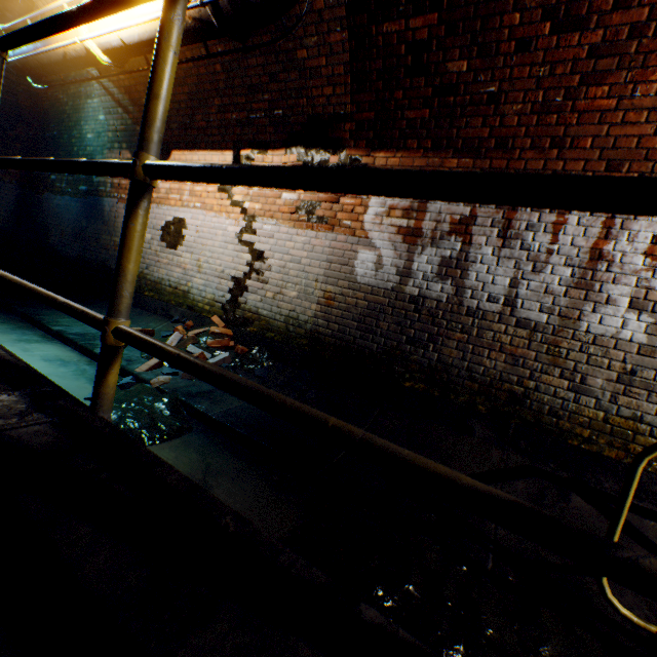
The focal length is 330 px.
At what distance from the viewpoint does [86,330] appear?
4.91m

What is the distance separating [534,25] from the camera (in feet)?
9.03

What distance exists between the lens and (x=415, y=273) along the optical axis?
372cm

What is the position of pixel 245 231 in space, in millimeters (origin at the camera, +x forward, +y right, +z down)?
(4887, -1229, -1443)

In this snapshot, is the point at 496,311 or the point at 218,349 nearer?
the point at 496,311

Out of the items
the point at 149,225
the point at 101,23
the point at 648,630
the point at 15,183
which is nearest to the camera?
the point at 648,630

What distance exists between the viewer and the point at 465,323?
11.4 ft

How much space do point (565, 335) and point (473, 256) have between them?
113 cm

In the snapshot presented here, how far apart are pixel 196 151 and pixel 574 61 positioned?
497 centimetres

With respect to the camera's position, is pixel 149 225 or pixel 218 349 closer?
pixel 218 349

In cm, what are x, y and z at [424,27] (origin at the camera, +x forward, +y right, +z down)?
(312, 91, -286)

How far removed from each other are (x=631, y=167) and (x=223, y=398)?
14.3 feet

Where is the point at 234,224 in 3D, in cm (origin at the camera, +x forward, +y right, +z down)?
(504, -144, -160)

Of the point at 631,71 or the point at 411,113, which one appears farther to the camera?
the point at 411,113

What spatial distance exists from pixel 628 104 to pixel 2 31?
26.2ft

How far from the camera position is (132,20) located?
10.7 ft

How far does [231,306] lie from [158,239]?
219 centimetres

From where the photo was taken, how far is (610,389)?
289cm

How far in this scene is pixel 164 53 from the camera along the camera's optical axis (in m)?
0.87

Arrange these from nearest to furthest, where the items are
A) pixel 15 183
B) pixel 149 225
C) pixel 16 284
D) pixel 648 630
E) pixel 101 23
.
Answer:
pixel 16 284
pixel 648 630
pixel 101 23
pixel 149 225
pixel 15 183

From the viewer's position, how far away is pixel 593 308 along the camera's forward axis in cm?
295

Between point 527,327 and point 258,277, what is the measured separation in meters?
3.42

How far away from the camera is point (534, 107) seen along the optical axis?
3.00m
